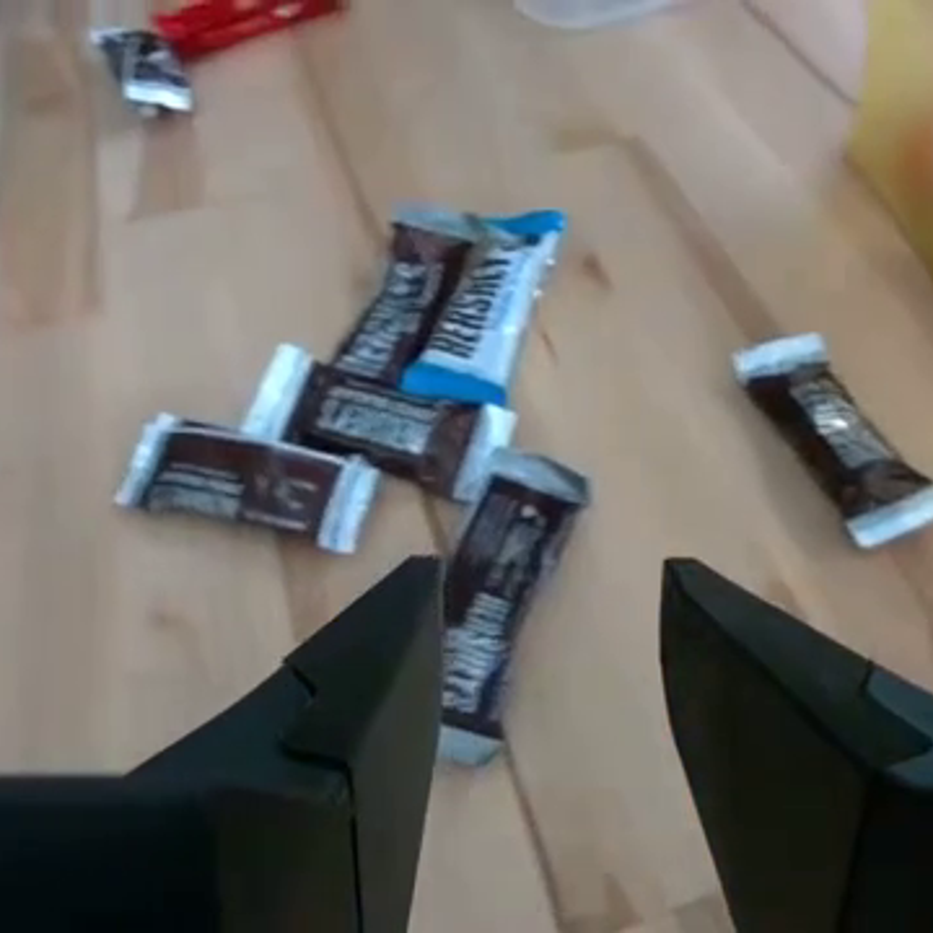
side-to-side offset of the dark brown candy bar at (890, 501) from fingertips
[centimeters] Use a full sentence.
Seen from the wrist camera, the dark brown candy bar at (890, 501) is offset from the fingertips by 9.8 centimeters to the right.
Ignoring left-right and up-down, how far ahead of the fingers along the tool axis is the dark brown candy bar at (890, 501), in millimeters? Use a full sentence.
Counting only the direction the gripper points, the dark brown candy bar at (890, 501) is ahead of the jaw tips by 115 millimeters.
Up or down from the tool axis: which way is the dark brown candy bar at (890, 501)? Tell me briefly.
Move down.
